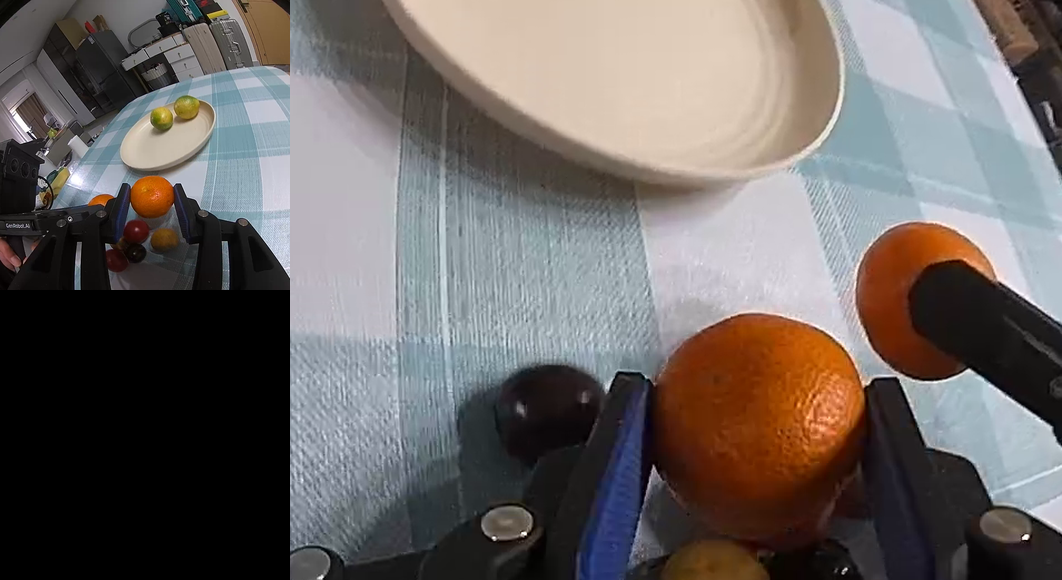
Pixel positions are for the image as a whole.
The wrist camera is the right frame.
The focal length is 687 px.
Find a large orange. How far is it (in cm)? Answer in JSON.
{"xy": [760, 419], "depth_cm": 11.3}
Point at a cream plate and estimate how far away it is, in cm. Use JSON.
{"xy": [665, 99], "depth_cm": 23.9}
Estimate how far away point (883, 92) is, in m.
0.351
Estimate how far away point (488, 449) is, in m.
0.145
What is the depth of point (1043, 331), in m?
0.145
